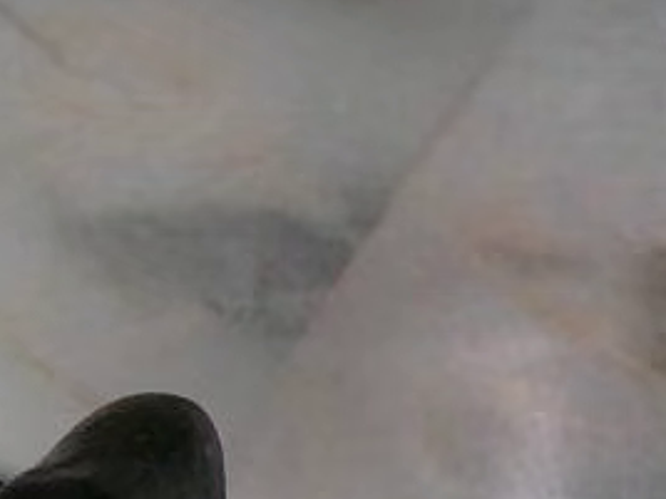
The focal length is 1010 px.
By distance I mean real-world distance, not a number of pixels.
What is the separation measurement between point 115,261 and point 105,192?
49mm

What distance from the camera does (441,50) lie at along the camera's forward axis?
68.4cm

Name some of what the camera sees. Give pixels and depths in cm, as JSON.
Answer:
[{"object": "pale floor", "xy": [364, 150], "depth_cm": 68.0}]

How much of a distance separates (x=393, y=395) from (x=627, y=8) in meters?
0.30

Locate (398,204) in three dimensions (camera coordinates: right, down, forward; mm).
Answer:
(46, -29, 671)

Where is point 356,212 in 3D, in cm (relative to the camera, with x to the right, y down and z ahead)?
(1.8, -2.4, 67.4)

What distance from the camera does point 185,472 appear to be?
0.296ft

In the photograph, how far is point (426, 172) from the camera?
0.67 m

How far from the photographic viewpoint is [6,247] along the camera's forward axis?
2.319ft

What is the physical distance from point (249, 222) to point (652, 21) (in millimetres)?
300

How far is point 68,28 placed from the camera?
28.61 inches

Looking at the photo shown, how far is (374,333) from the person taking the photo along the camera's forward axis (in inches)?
25.90

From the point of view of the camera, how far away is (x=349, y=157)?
0.68 m

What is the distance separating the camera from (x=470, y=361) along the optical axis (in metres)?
0.65

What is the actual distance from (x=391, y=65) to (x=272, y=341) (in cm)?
20.2
